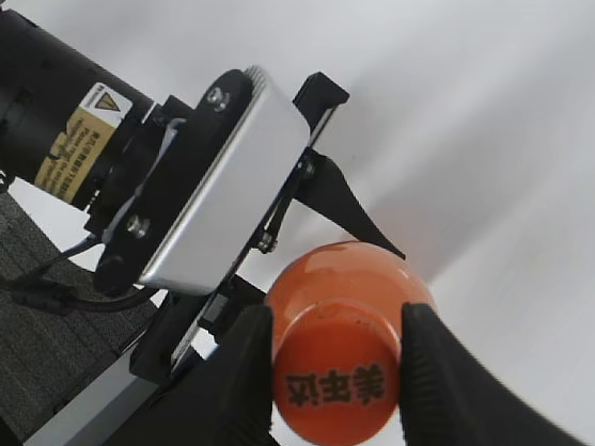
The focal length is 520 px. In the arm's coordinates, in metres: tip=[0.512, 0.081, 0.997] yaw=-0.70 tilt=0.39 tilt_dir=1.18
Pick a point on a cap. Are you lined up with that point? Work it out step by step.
Cap: pixel (337, 398)
Spot straight below the gripper: (339, 345)
Gap right in the picture: about 0.000 m
Gap up in the picture: about -0.009 m
Picture right, in the arm's axes = (cos(yaw), sin(yaw)) = (cos(-0.70), sin(-0.70)) = (0.765, -0.644)
Picture up, in the arm's axes = (-sin(yaw), cos(yaw)) = (0.644, 0.765)
Move = gap right * picture right + gap up * picture up = 0.000 * (0.765, -0.644) + (-0.009) * (0.644, 0.765) = (-0.006, -0.007) m
Target = tip + move = (0.512, 0.081) + (-0.006, -0.007) = (0.506, 0.074) m
Distance to move = sqrt((-0.006)^2 + (-0.007)^2) = 0.009 m
Lined up (within 0.02 m)? 0.009 < 0.02, so yes
